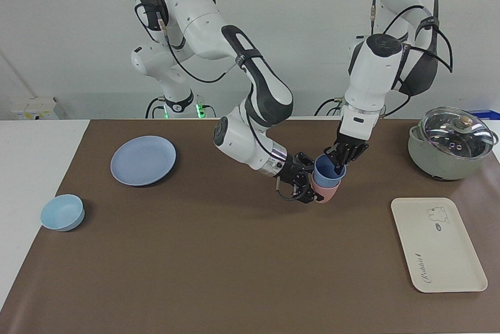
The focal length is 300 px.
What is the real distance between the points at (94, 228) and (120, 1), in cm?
111.3
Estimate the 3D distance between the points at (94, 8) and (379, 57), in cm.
150.7
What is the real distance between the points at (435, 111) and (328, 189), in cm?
57.1
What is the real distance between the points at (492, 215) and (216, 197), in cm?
92.1
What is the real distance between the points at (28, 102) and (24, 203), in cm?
121.7
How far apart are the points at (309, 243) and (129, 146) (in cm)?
74.6
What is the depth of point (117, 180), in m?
1.046
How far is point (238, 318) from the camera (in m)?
0.806
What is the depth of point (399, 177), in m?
1.079
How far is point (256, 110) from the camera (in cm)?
70.3
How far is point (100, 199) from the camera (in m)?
1.005
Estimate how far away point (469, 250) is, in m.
0.923
